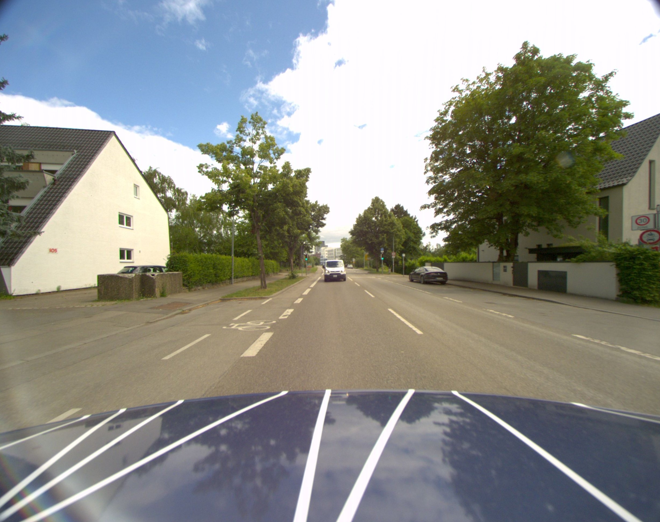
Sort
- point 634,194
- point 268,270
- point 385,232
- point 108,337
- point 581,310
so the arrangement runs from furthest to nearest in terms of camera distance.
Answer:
point 385,232, point 268,270, point 634,194, point 581,310, point 108,337

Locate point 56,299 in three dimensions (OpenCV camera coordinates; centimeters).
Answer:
(-1343, 189, 1193)

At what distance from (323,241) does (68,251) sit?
4646cm

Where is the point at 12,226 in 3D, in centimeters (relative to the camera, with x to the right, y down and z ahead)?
(-1418, -153, 1093)

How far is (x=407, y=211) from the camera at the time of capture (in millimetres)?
57802

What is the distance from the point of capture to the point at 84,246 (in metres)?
15.6

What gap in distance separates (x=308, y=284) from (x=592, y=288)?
53.6 ft

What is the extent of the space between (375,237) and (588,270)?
31.9m

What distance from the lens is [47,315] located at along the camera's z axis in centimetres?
791

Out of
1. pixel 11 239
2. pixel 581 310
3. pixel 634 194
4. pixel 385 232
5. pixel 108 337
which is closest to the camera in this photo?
pixel 108 337

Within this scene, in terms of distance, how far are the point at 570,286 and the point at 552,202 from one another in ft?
16.6

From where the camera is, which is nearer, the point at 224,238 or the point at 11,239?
the point at 11,239

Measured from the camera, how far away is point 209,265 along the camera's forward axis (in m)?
15.6

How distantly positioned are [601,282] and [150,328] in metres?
17.4

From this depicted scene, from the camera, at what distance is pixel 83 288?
608 inches

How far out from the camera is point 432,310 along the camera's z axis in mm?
8579

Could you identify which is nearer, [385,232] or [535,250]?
[535,250]

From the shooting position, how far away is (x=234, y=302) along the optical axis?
1162cm

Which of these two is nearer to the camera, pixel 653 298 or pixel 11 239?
pixel 653 298

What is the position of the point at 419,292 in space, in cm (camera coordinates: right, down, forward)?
(521, 186, 1432)

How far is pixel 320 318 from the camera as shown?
7.58 meters

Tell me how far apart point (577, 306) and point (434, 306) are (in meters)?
5.75

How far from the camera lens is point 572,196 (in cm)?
1329
